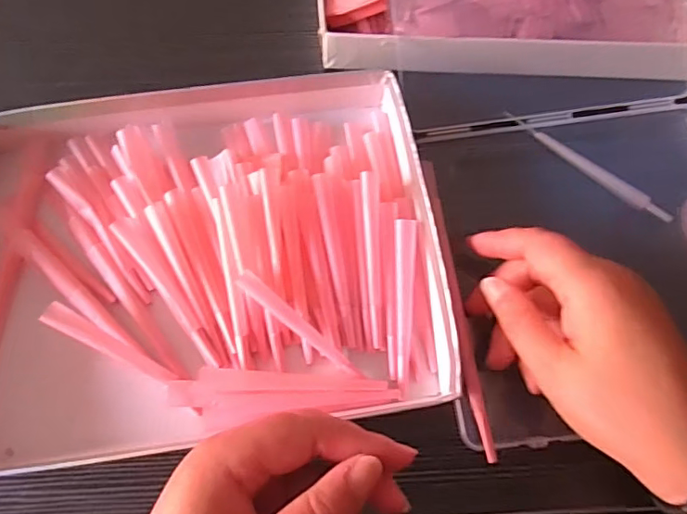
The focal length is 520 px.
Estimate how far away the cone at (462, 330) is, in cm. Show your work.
Edges: (424, 160), (489, 463)
True size parallel to the image plane ≈ 19.2 cm
Apparent size = √((489 − 424)² + (463 − 160)²) = 310 px
Depth = focal length × true size / apparent size = 520 × 19.2 / 310 = 32.2 cm
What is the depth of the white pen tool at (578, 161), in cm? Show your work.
Edges: (507, 117), (673, 218)
True size parallel to the image plane ≈ 13.4 cm
Apparent size = √((673 − 507)² + (218 − 117)²) = 194 px
Depth = focal length × true size / apparent size = 520 × 13.4 / 194 = 35.9 cm
